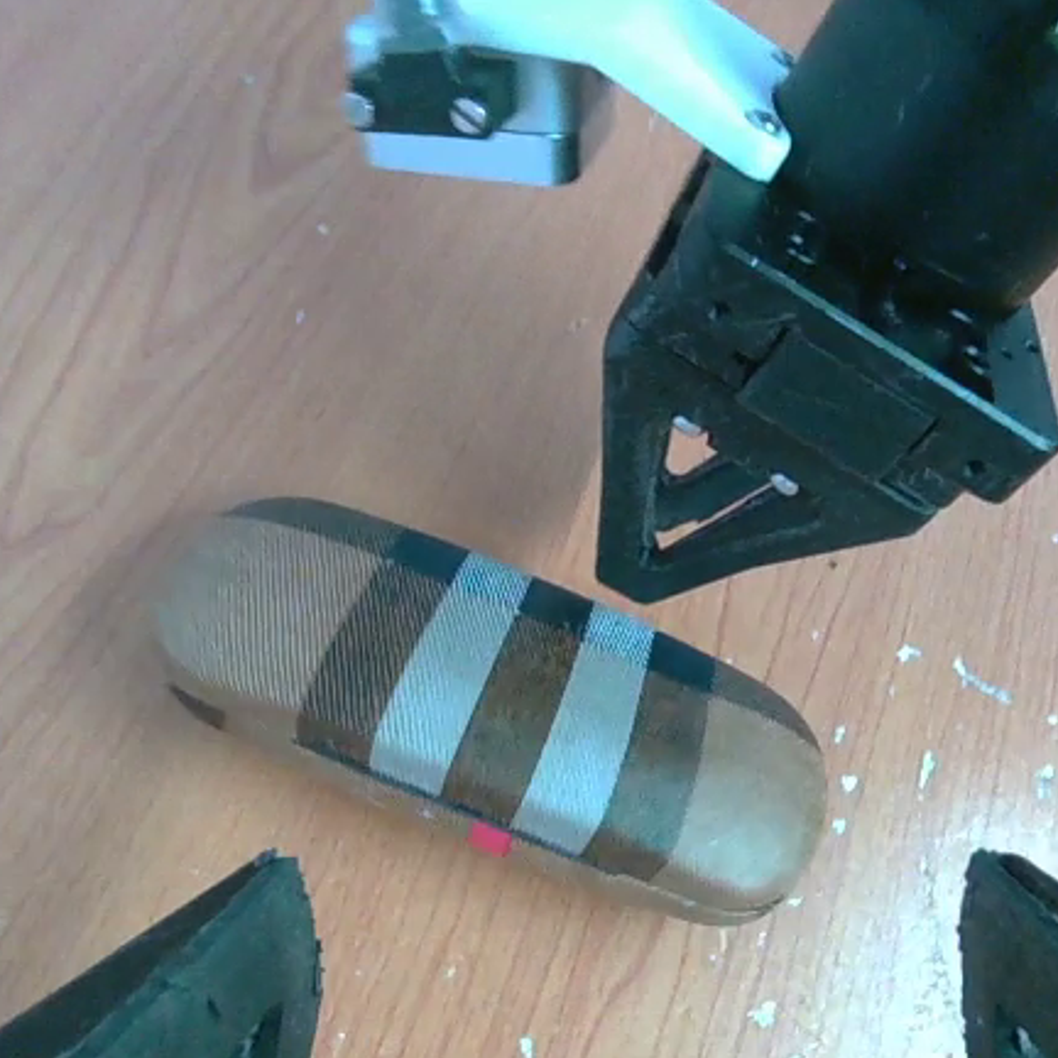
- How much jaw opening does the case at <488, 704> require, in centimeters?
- approx. 5.4 centimeters
